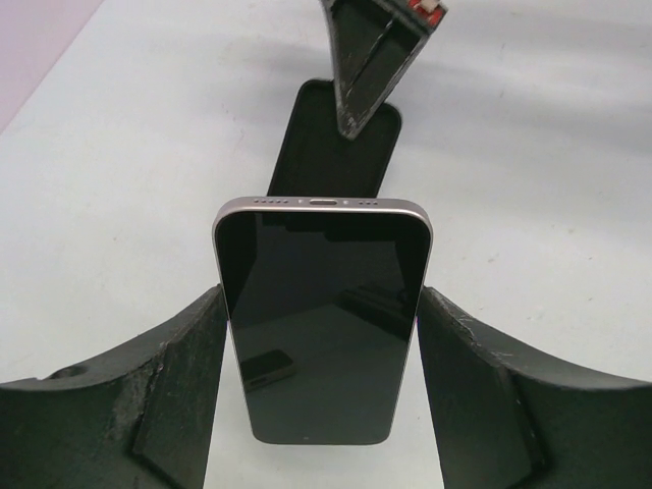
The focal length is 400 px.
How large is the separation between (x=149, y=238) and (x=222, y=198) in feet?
0.257

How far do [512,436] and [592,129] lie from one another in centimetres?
35.3

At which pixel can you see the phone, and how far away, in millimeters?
(321, 326), 154 millimeters

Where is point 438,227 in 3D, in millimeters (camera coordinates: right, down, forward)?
(89, -16, 326)

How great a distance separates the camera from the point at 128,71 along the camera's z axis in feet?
1.541

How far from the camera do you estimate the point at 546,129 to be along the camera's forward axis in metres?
0.343

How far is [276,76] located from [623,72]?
0.328 metres

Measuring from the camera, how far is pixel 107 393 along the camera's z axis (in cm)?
6.7

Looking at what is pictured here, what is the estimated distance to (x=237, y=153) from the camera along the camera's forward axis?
15.46 inches

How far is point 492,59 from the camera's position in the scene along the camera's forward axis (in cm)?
38.2

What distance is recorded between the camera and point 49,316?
0.358 metres

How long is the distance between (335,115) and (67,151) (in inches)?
13.22

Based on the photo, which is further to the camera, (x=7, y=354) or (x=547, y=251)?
(x=7, y=354)

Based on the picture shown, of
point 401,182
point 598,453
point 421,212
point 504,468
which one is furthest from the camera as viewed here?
point 401,182

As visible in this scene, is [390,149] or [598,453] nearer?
[598,453]

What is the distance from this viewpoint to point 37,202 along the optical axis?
0.415 metres

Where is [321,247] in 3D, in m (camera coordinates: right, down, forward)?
(-0.003, 0.000, 0.134)

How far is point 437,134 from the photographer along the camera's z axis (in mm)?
361
